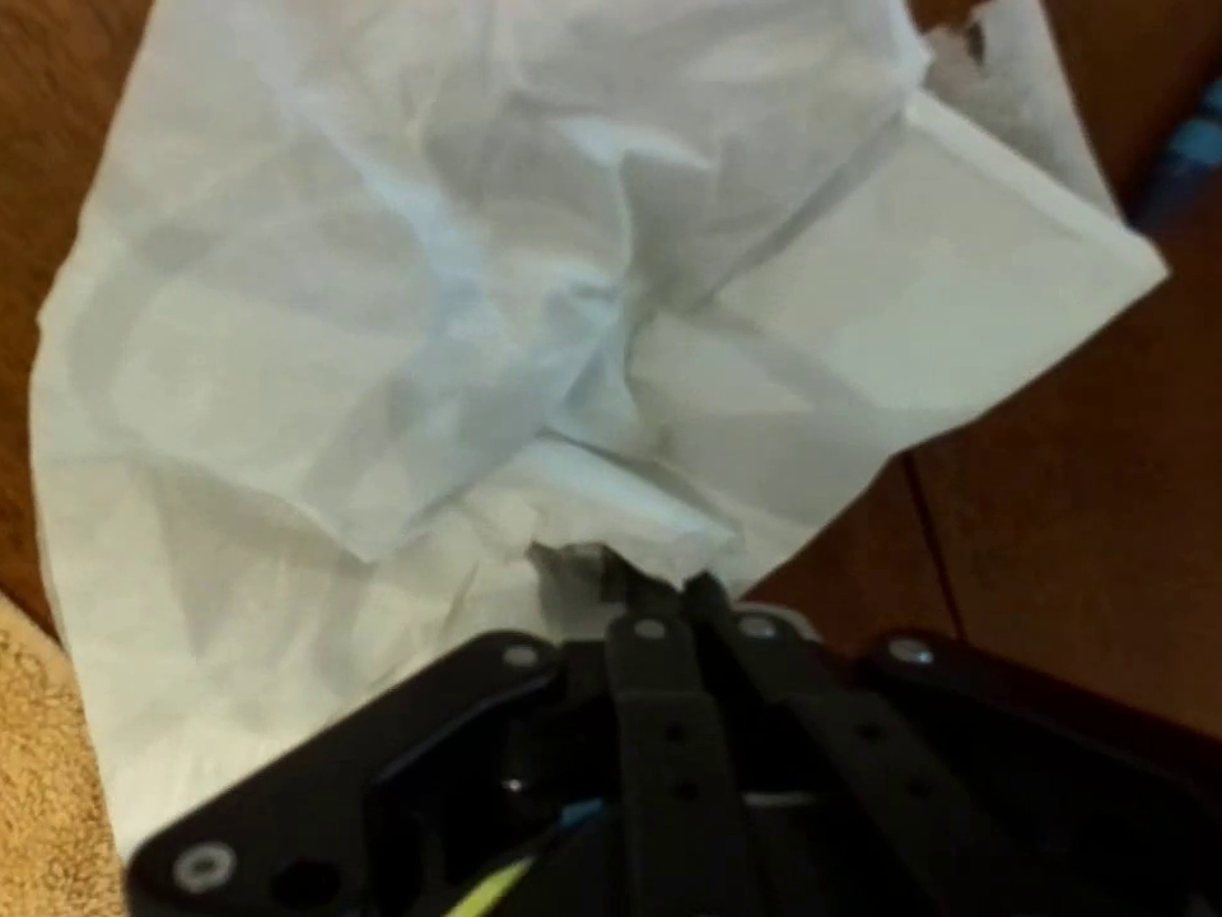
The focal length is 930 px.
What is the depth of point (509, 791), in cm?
12.3
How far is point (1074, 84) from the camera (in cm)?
13.7
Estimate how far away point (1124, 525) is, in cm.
17.3
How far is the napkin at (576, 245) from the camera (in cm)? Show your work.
True size ≈ 16.2 cm
Edge pixels: (34, 473), (1053, 46)
Apparent size = √((1053 - 34)² + (473 - 46)²) = 1105 px
Depth = focal length × true size / apparent size = 930 × 16.2 / 1105 = 13.6 cm
